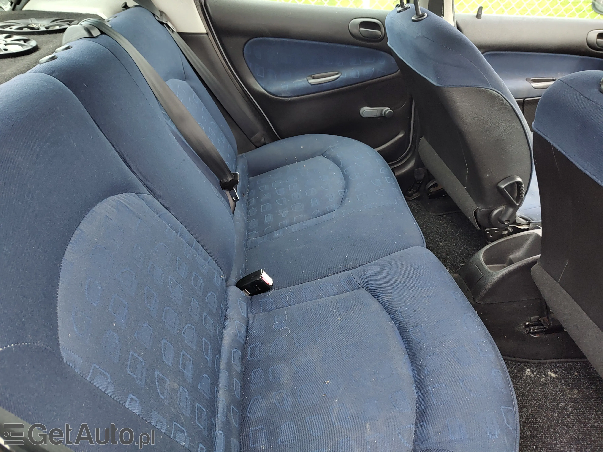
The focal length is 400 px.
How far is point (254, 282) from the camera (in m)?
0.925
